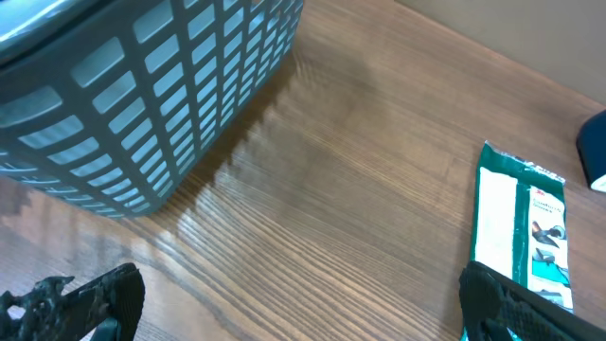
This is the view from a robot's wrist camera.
* **lateral gap from the fingertips to the green packet:** Right 279 millimetres
* **depth to the green packet:** 390 millimetres
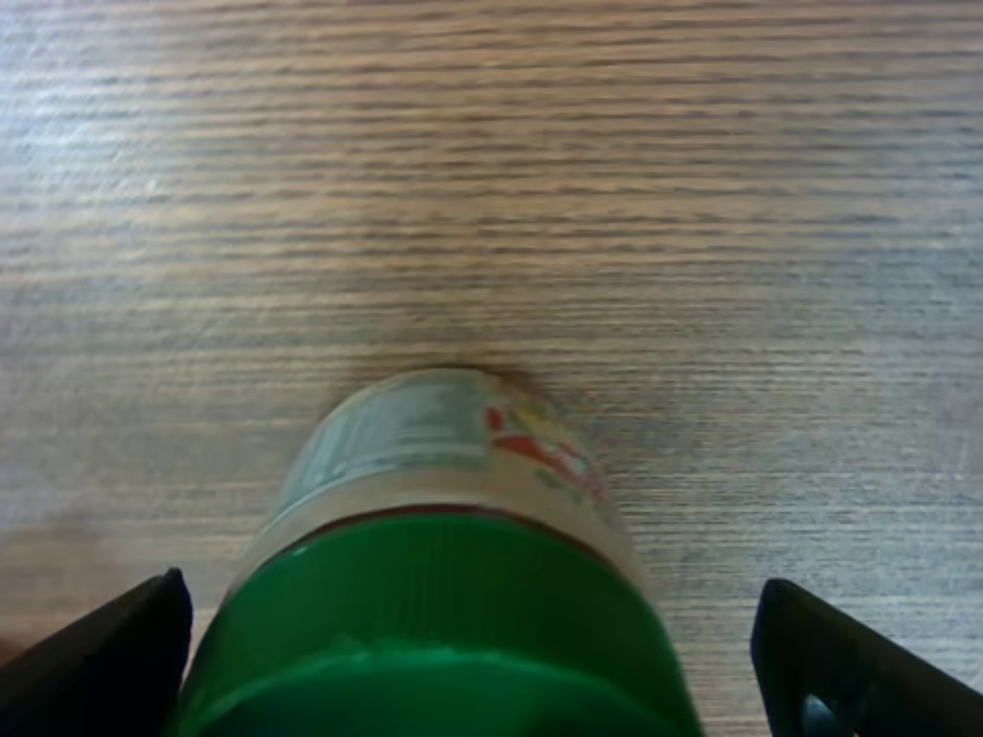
* **lateral gap from the fingertips to the round container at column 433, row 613:** Left 3 millimetres
* **depth to the round container:** 68 millimetres
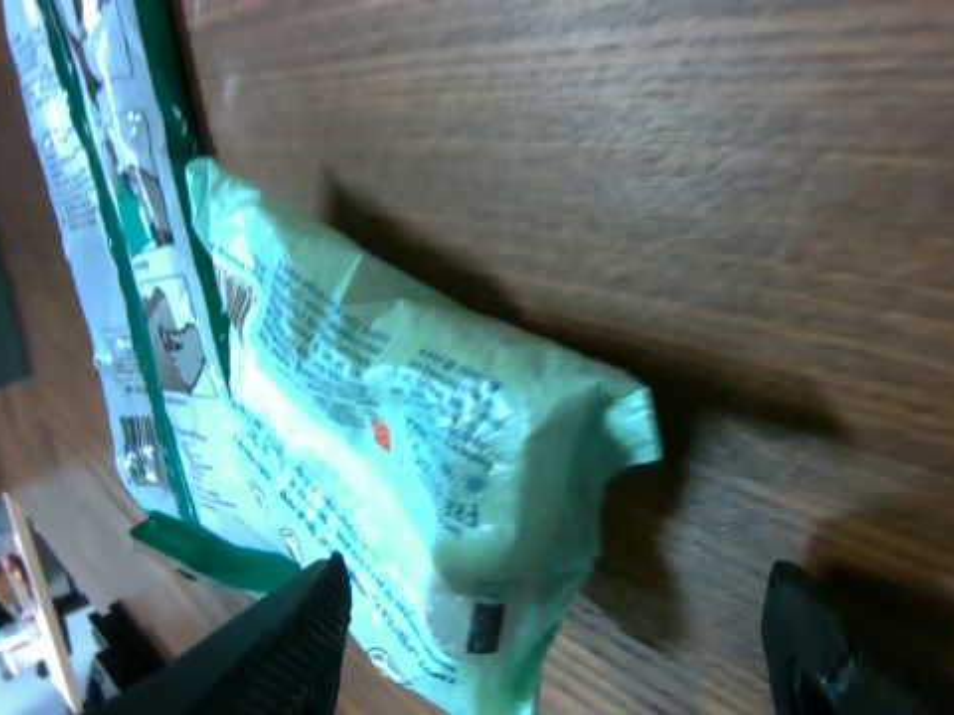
* **lateral gap from the fingertips to the green packet at column 436, row 435:** Left 18 millimetres
* **depth to the barcode at column 140, row 449:** 262 millimetres
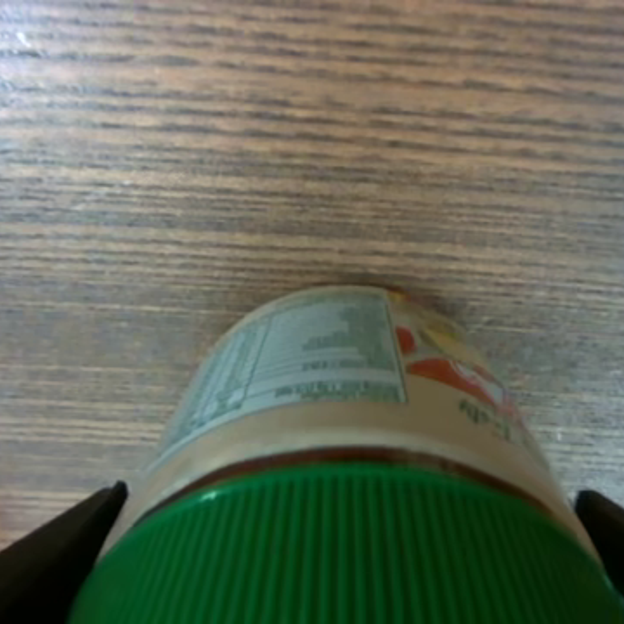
* **lateral gap from the fingertips to the green lid:** Left 2 millimetres
* **depth to the round container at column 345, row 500:** 52 millimetres
